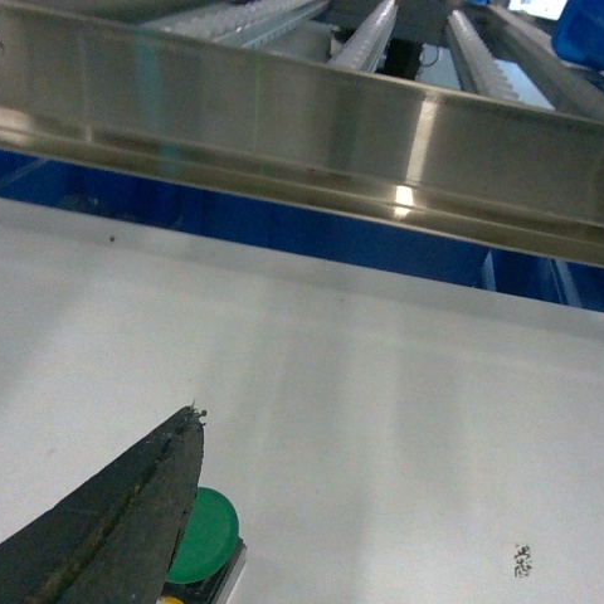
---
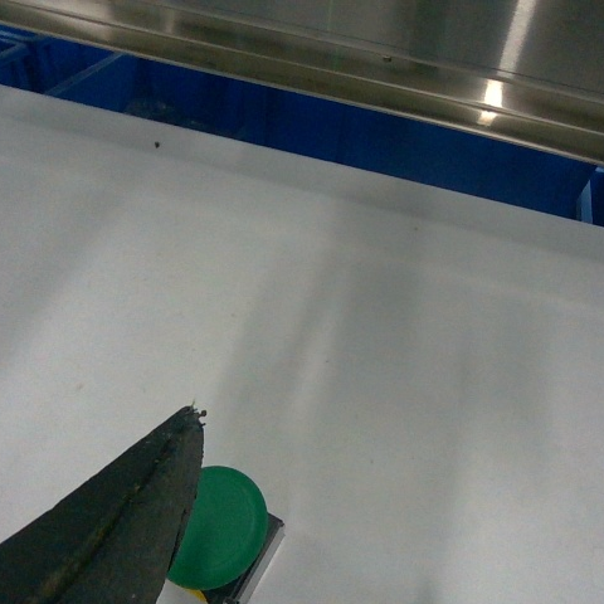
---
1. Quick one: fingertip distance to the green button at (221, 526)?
94 millimetres
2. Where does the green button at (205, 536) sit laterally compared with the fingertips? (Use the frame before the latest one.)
left by 74 millimetres
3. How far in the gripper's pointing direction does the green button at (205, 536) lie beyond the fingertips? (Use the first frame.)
52 millimetres
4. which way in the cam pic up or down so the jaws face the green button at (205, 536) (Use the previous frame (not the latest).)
down
